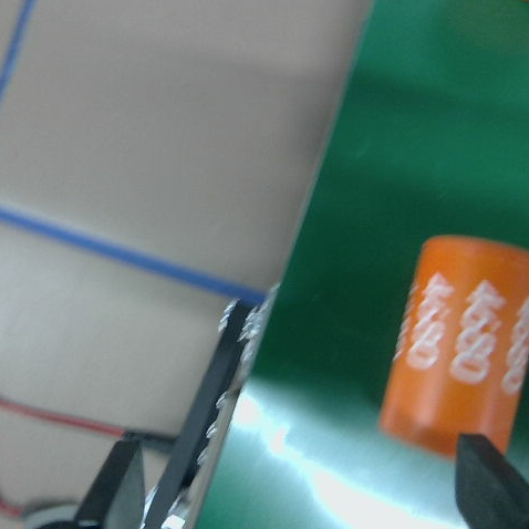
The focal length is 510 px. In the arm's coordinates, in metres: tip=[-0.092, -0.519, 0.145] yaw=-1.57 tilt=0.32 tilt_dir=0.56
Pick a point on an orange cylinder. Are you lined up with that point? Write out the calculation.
Orange cylinder: at (475, 302)
Going straight down, the gripper lands at: (313, 418)
Error right in the picture ≈ 0.064 m
Error up in the picture ≈ 0.046 m
Picture right, in the arm's axes = (cos(yaw), sin(yaw)) = (cos(-1.57), sin(-1.57)) = (0.001, -1.000)
Picture up, in the arm's axes = (-sin(yaw), cos(yaw)) = (1.000, 0.001)
Move = error right × picture right + error up × picture up = 0.064 × (0.001, -1.000) + 0.046 × (1.000, 0.001) = (0.046, -0.064) m
New position = tip + move = (-0.092, -0.519) + (0.046, -0.064) = (-0.046, -0.583) m
Length of the move = √(0.046² + (-0.064)²) = 0.079 m
Lined up (within 0.02 m)? 0.079 ≥ 0.02, so no
